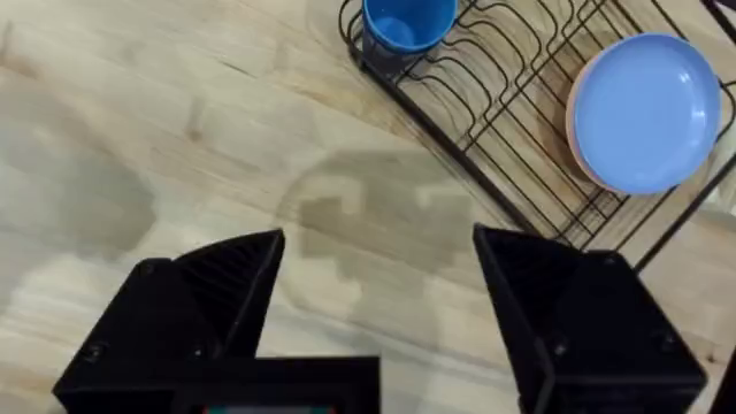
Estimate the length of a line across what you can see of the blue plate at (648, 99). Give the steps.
Actual span ~ 17.7 cm
Edge pixels: (647, 33), (647, 193)
Apparent span = 193 - 33 = 160 px
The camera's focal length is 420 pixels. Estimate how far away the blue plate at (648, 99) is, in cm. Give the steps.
Distance = focal length * actual span / apparent span = 420 * 17.7 / 160 = 46.5 cm
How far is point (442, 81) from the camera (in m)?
0.487
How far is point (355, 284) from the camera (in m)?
0.491
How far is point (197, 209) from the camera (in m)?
0.460
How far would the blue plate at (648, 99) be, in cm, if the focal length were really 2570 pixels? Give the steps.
Distance = focal length * actual span / apparent span = 2570 * 17.7 / 160 = 284.3 cm
